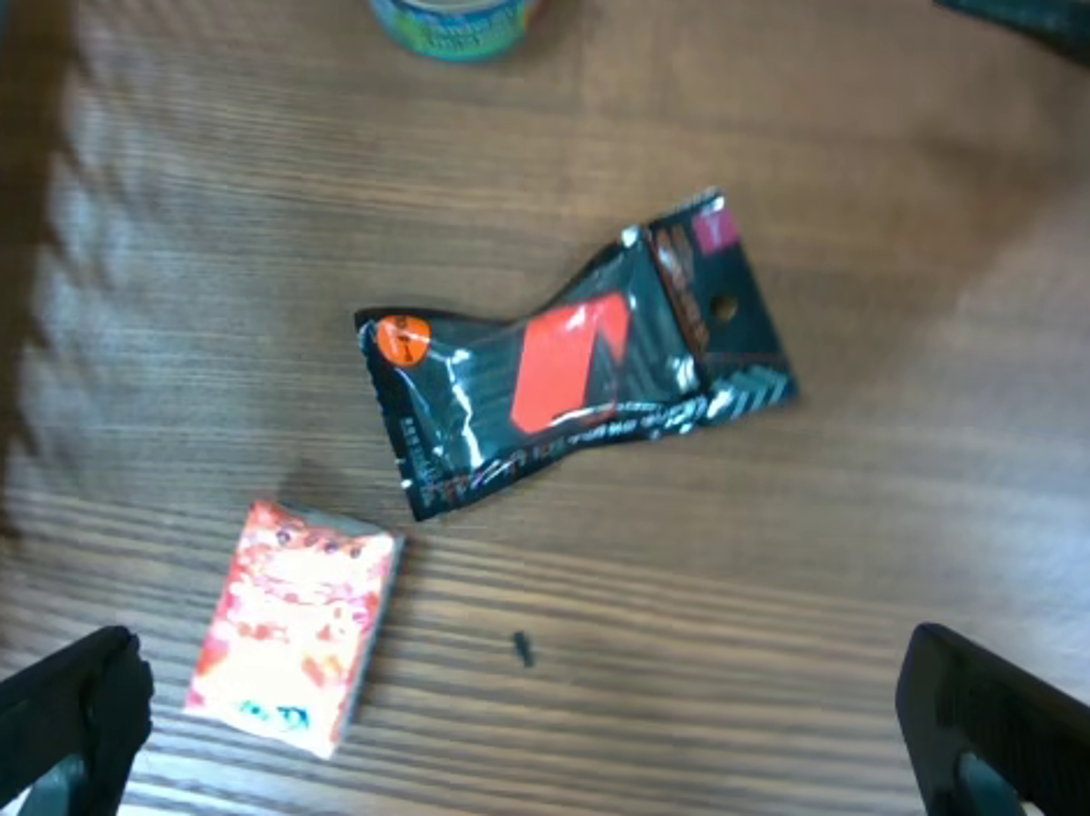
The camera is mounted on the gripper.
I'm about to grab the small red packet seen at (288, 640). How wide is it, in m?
0.050 meters.

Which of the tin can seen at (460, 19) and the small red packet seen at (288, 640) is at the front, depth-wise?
The small red packet.

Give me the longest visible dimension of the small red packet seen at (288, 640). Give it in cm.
7.2 centimeters.

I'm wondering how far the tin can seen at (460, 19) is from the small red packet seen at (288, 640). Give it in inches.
8.9 inches.

